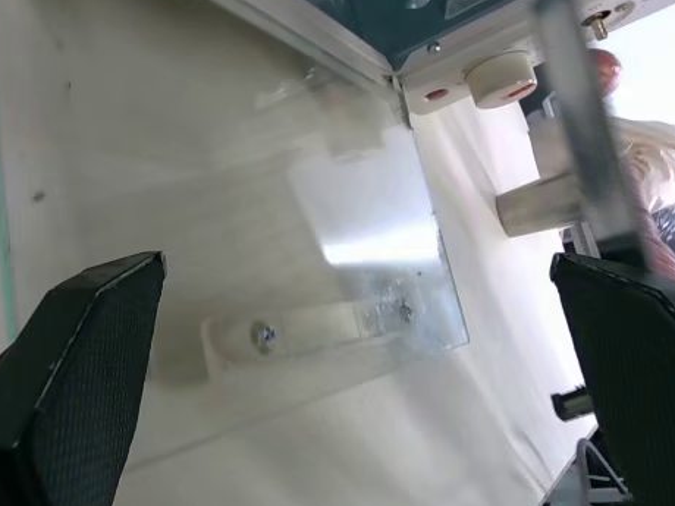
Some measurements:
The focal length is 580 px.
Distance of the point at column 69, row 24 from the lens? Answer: Looks like 153 mm.
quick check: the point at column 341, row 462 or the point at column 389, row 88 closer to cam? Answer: The closer one is the point at column 341, row 462.
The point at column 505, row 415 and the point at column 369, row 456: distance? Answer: Close to 159 mm.
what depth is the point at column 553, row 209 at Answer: I'd estimate 519 mm.
